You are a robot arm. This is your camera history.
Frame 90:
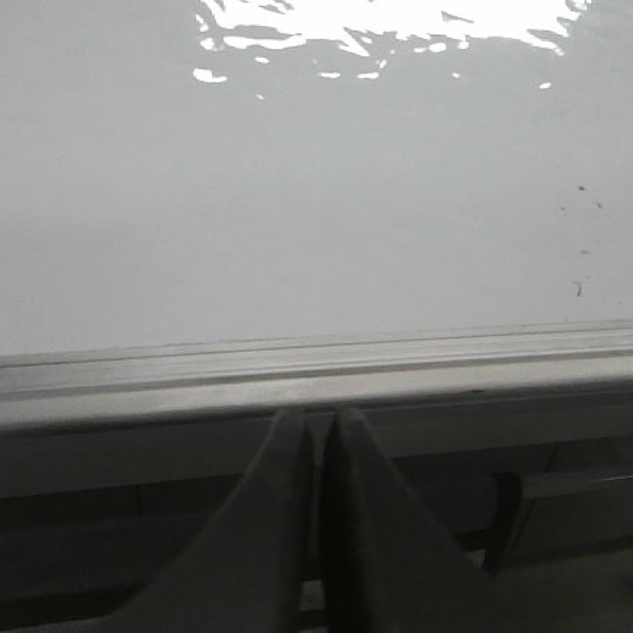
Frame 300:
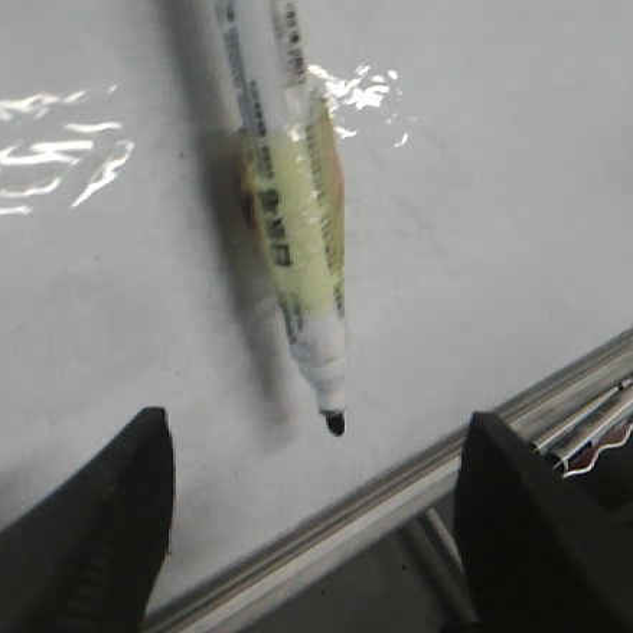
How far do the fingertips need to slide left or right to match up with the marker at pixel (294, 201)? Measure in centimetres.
0.5 to the left
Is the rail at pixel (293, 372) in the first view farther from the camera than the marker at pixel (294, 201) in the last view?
Yes
